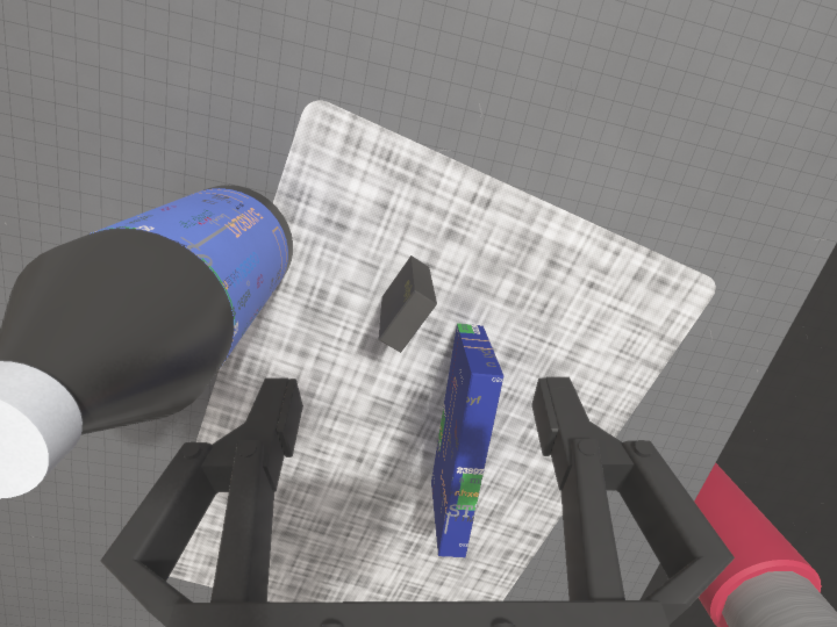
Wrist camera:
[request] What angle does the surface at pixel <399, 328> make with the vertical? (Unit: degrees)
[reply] 90°.
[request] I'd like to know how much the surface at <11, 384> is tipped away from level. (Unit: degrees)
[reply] 90°.
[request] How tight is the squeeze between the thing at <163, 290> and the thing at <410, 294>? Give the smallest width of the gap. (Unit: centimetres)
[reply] 5.8cm.
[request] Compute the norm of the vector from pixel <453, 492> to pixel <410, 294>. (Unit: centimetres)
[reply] 12.3cm.
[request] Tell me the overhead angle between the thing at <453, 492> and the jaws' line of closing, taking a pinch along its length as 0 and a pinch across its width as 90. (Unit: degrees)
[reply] 83°.
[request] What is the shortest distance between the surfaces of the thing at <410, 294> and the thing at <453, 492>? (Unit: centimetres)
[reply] 3.6cm.
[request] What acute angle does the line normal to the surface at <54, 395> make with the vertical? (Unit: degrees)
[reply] 90°.
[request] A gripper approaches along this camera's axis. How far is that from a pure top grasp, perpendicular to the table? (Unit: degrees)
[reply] 22°.
